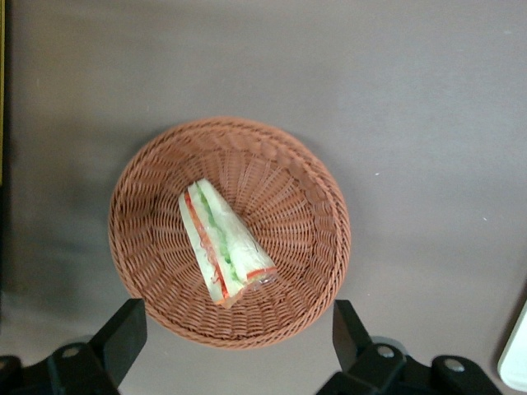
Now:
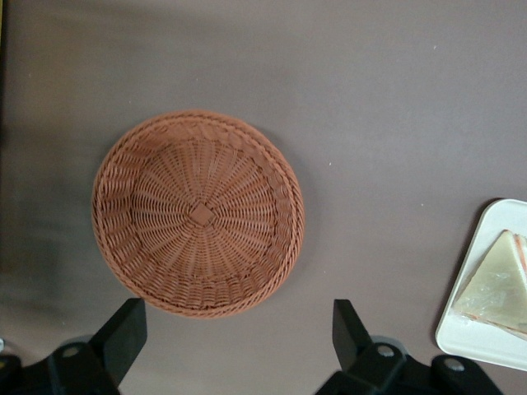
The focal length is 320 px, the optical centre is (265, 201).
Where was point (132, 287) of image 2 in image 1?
[155, 315]
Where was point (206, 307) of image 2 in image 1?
[237, 337]
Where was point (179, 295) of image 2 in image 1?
[207, 322]
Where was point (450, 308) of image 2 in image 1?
[517, 336]
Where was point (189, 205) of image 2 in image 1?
hidden
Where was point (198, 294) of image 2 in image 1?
[228, 321]
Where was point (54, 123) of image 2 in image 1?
[66, 133]
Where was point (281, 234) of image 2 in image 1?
[321, 255]
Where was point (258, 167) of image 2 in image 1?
[295, 179]
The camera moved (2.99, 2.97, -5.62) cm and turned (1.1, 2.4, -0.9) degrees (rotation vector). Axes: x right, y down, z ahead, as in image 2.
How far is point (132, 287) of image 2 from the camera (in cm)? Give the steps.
Match in image 1: (155, 315)
Lens distortion: small
With the camera's turn undone = (155, 315) rotated by (-1.1, -2.4, 0.9) degrees = (137, 322)
Shift in y = 322 − 287 = 35 px
Pixels from centre = 322 − 201 = 121 px
Depth = (focal length × move down − pixels from centre × move ahead) / shift = (320 × 2.97 − 121 × (-5.62)) / 35 = (950.4 − (-680.02)) / 35 = 1630.42 / 35 = 46.6 cm
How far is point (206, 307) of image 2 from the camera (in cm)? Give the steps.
Match in image 1: (237, 337)
Lens distortion: small
With the camera's turn undone = (237, 337) rotated by (-1.1, -2.4, 0.9) degrees = (221, 344)
Shift in y = 344 − 307 = 37 px
Pixels from centre = 344 − 201 = 143 px
Depth = (focal length × move down − pixels from centre × move ahead) / shift = (320 × 2.97 − 143 × (-5.62)) / 37 = (950.4 − (-803.66)) / 37 = 1754.06 / 37 = 47.4 cm
